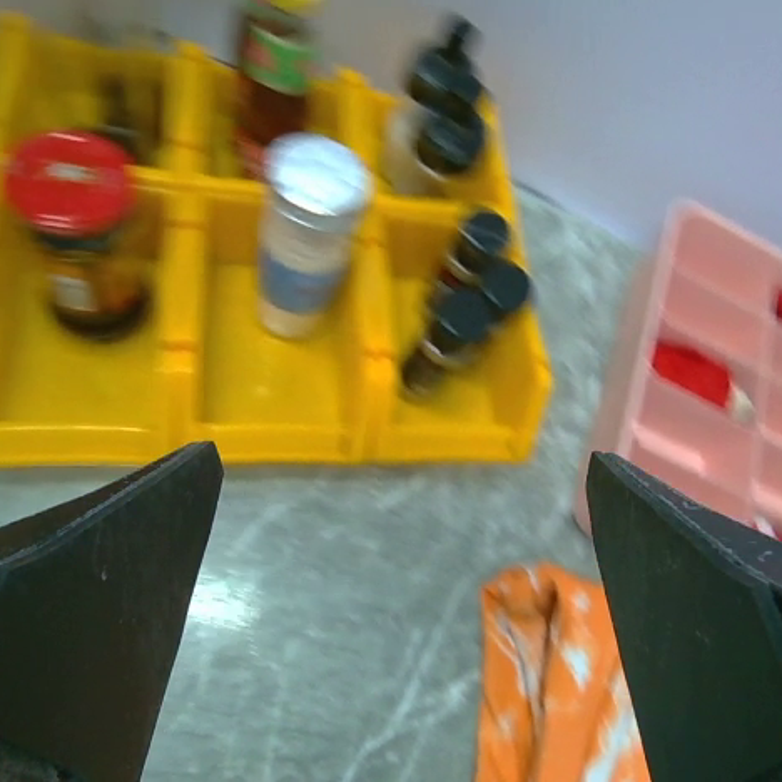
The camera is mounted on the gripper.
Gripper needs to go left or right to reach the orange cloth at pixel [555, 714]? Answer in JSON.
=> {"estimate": "right"}
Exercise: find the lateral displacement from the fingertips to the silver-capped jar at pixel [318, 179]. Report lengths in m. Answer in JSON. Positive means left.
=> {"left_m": 0.060}
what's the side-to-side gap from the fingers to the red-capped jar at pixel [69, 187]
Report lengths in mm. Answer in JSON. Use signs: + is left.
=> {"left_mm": 184}
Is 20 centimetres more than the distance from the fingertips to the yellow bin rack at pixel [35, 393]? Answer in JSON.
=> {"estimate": false}
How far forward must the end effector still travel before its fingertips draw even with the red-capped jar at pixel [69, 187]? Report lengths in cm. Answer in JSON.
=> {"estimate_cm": 21.1}
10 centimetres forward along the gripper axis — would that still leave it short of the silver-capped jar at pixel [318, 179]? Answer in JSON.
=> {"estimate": true}
